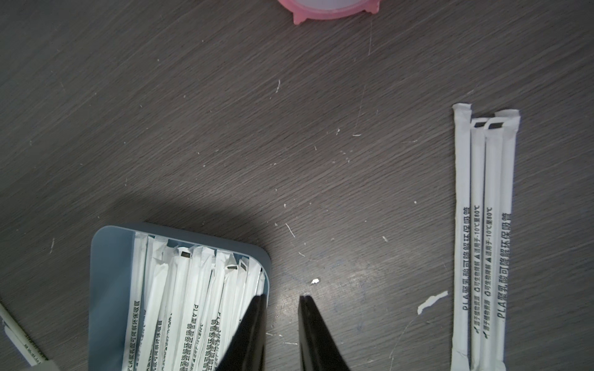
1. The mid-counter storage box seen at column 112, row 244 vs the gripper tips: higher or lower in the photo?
higher
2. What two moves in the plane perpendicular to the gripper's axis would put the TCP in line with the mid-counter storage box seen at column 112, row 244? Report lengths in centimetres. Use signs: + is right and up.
-18.5, -5.9
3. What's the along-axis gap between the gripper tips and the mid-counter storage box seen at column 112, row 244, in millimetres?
104
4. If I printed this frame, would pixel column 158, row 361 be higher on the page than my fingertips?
no
